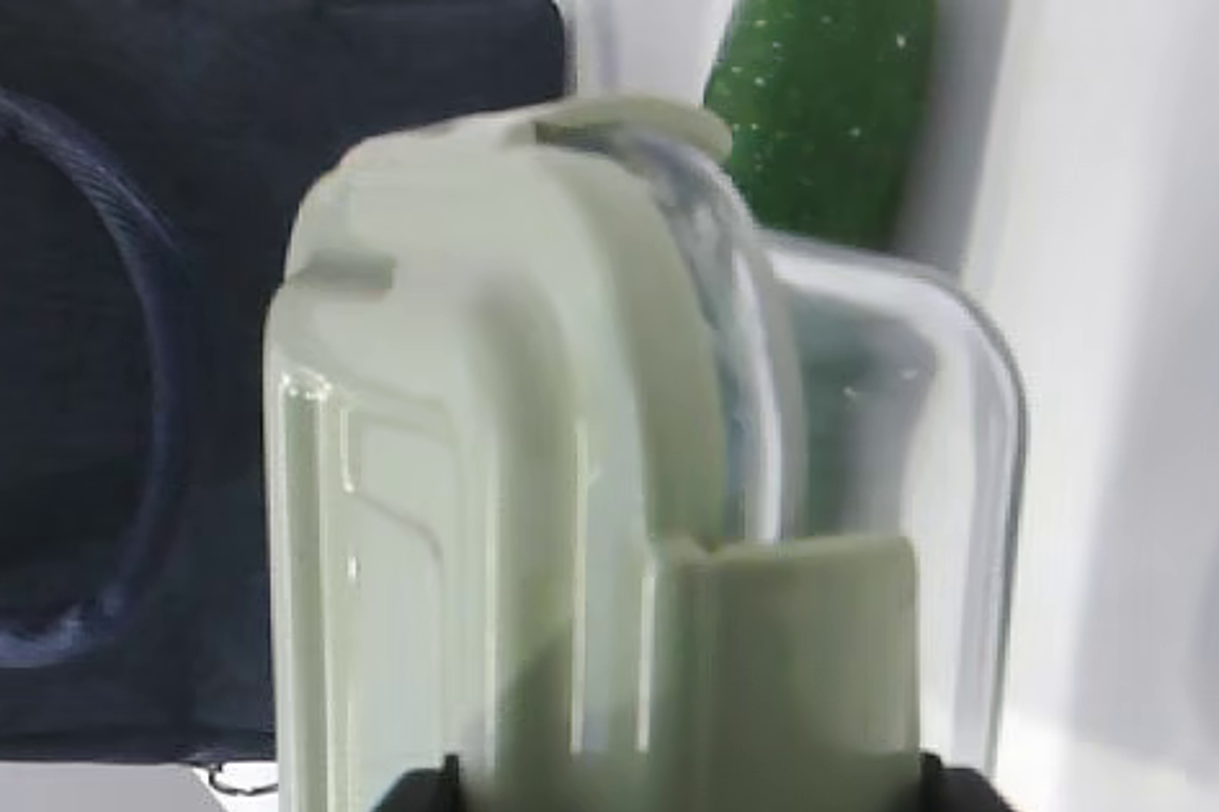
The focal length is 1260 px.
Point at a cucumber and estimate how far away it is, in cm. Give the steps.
Location: (820, 83)
Edges: (710, 90), (918, 128)
Apparent size = √((918 − 710)² + (128 − 90)²) = 211 px
True size ≈ 4.0 cm
Depth = focal length × true size ÷ apparent size = 1260 × 4.0 ÷ 211 = 23.9 cm
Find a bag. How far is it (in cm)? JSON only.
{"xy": [91, 168], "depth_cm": 27.3}
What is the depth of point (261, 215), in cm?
30.9
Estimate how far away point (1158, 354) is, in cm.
20.3
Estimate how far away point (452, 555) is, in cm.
10.9
